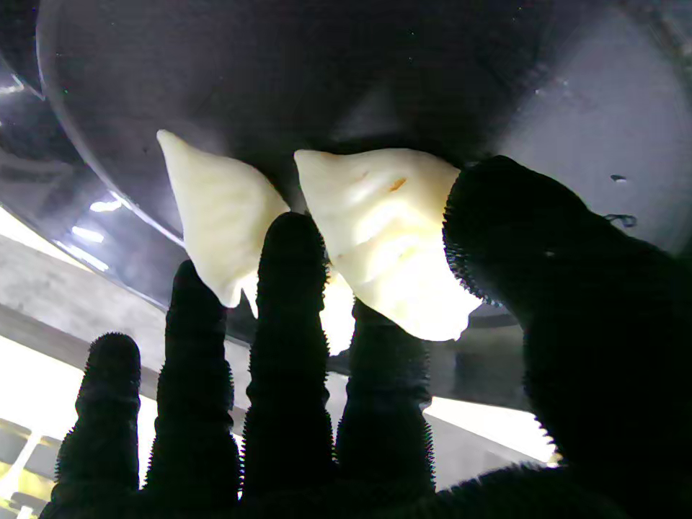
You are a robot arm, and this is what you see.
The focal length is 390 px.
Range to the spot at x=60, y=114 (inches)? 4.7
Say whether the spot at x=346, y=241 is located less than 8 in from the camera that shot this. Yes
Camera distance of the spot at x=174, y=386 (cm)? 10.8
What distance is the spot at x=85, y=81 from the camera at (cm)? 10.4
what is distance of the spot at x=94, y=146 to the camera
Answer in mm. 135
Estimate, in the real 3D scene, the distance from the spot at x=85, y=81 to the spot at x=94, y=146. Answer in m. 0.037
